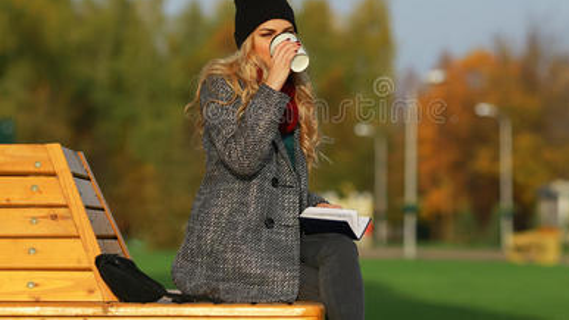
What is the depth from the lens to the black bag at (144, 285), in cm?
832.0
